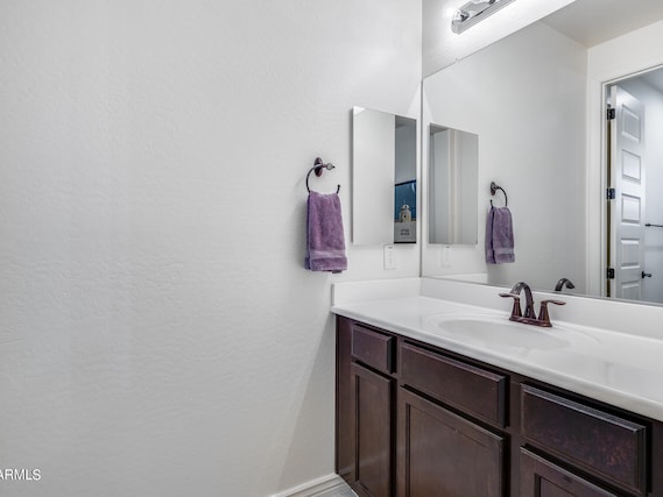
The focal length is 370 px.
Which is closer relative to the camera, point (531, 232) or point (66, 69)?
point (66, 69)

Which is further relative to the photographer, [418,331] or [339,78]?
[339,78]

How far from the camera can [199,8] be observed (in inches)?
54.7

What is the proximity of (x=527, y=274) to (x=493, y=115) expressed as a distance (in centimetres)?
74

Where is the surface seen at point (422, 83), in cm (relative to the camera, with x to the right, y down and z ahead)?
(49, -90, 198)

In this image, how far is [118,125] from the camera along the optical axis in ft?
4.12

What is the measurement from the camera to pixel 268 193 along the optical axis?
1540mm

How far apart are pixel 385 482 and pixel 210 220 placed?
1195mm

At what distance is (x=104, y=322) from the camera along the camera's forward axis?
49.2 inches

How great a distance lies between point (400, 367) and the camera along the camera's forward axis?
4.28 ft

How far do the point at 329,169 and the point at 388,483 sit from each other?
129 cm

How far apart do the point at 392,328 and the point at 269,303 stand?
0.54 metres

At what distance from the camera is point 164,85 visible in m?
1.33

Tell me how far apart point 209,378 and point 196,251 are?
0.50m

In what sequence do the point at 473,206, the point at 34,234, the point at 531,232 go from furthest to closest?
the point at 473,206 → the point at 531,232 → the point at 34,234

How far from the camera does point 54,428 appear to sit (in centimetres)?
119

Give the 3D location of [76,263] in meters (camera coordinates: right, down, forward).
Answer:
(-0.84, 0.05, 1.21)

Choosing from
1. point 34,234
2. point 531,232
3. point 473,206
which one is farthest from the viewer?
point 473,206

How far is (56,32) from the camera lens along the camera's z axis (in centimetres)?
116

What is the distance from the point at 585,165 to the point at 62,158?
1793 mm

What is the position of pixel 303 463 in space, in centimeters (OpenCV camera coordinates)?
(-13, 97, 165)

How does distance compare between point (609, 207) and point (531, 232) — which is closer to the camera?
point (609, 207)

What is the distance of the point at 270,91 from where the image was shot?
1.54 m
